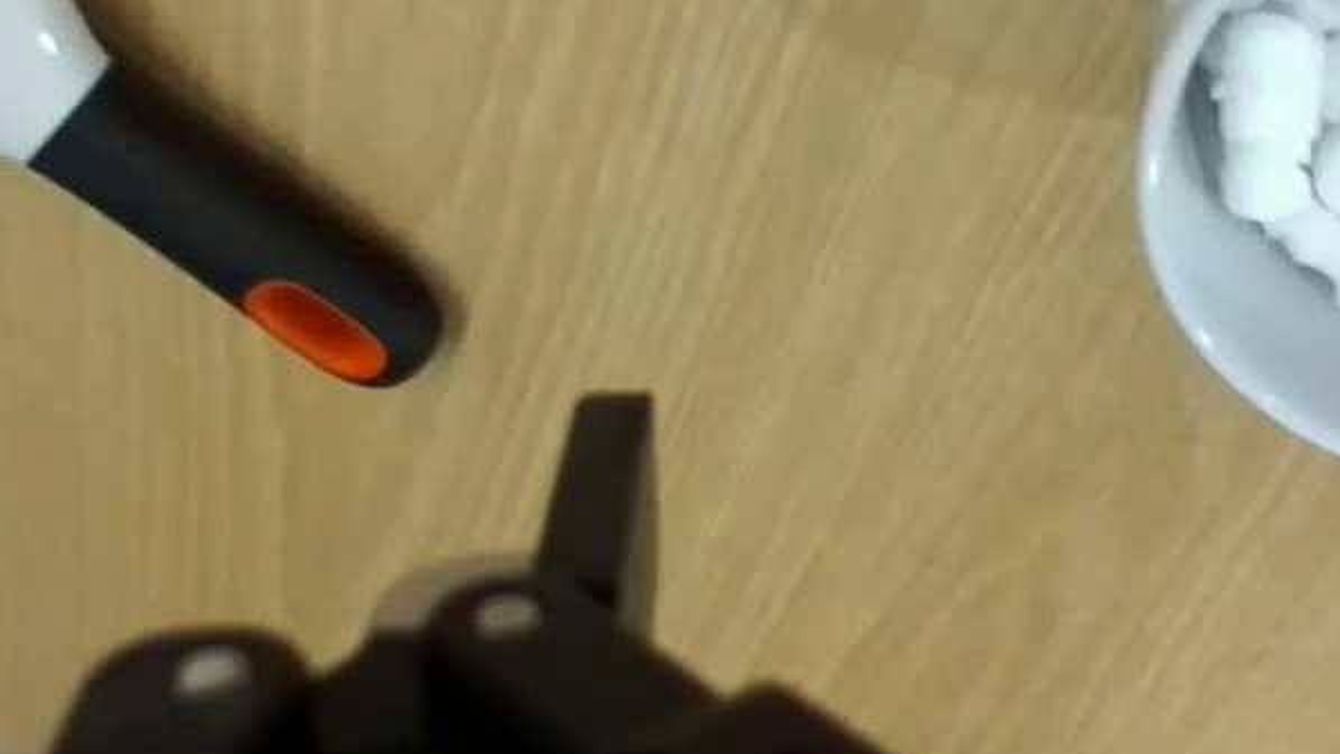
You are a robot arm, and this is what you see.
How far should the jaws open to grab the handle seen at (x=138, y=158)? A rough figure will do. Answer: ~31 mm.
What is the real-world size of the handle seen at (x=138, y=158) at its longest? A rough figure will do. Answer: ~99 mm.
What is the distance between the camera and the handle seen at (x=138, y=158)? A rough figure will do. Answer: ~375 mm.
